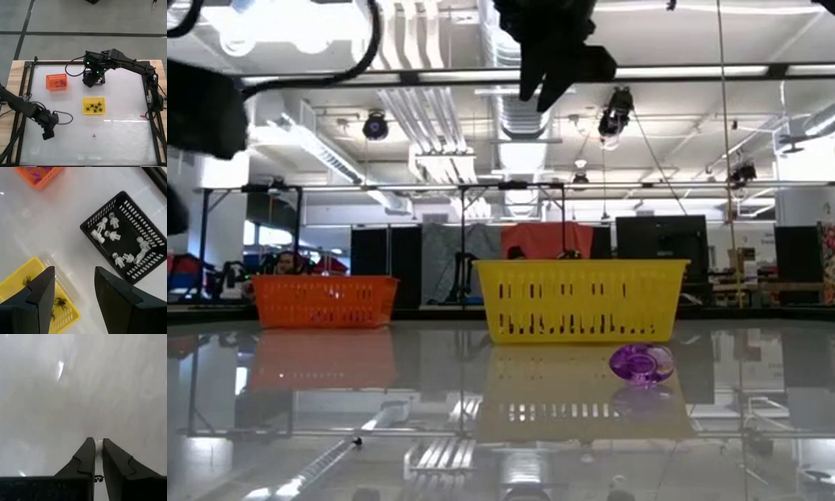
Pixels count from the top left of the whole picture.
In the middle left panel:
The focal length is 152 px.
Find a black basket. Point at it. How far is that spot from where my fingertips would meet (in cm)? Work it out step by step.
Where the fingertips would meet: pixel (78, 275), depth ≈ 10.9 cm
Black basket: pixel (127, 236), depth ≈ 33.8 cm
Ahead = object depth - fingertip depth = 33.8 - 10.9 = 22.9 cm
Right of the fingertips ≈ 13.2 cm
Down from the fingertips ≈ -4.8 cm
Distance = √(ahead² + right² + down²) = √(22.9² + 13.2² + (-4.8)²) = 26.9 cm
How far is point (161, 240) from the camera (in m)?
0.293
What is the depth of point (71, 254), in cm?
35.4
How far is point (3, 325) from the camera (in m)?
0.035
